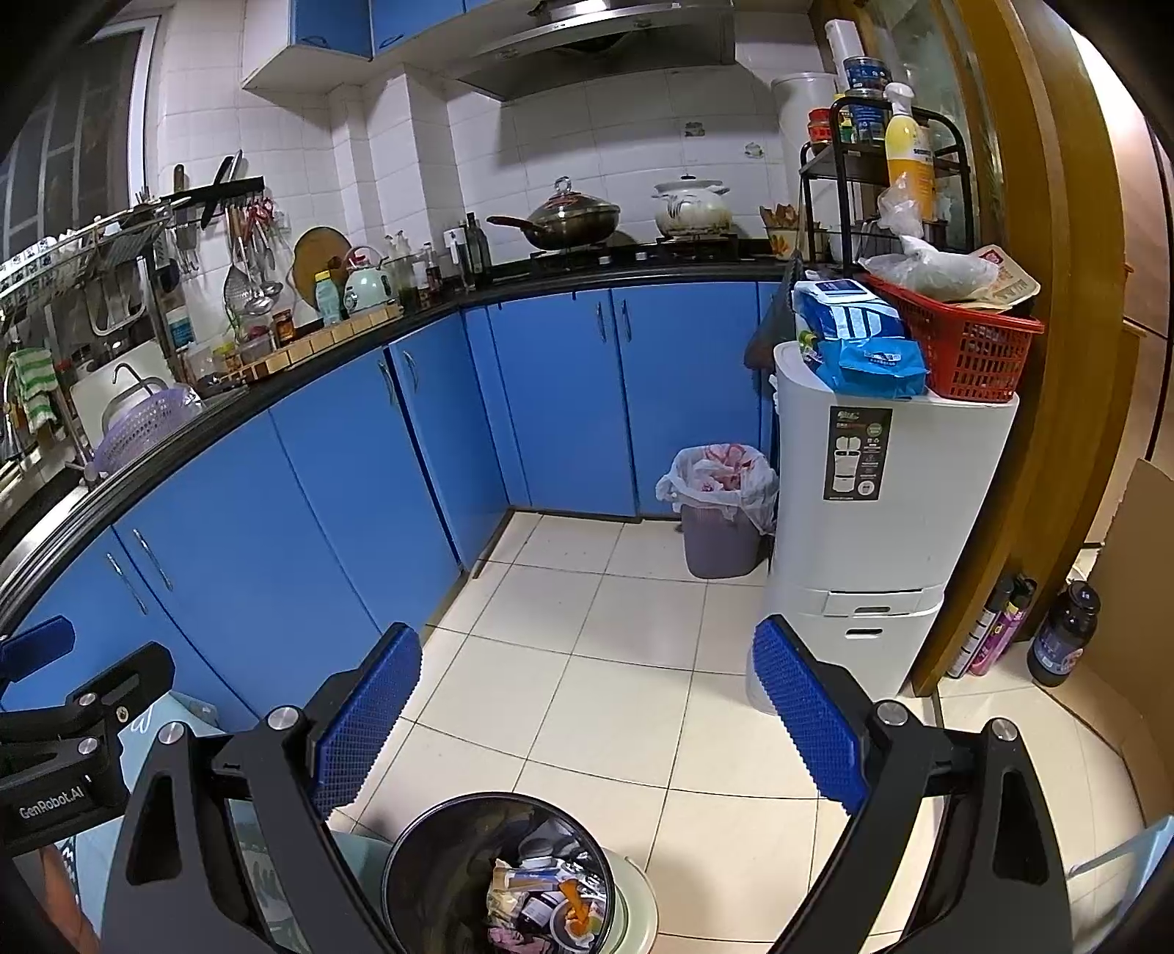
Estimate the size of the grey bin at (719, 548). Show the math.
True size ≈ 20.5 cm
Edges: (684, 540), (759, 546)
Size in the image = √((759 − 684)² + (546 − 540)²) = 75 px
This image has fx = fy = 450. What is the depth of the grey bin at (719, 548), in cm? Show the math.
Distance from the camera = focal length × true size ÷ size in the image = 450 × 20.5 ÷ 75 = 123.0 cm
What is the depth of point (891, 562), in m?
0.555
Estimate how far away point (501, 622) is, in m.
1.191
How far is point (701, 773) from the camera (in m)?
0.751
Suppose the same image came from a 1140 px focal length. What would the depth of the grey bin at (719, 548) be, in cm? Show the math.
Distance from the camera = focal length × true size ÷ size in the image = 1140 × 20.5 ÷ 75 = 311.6 cm
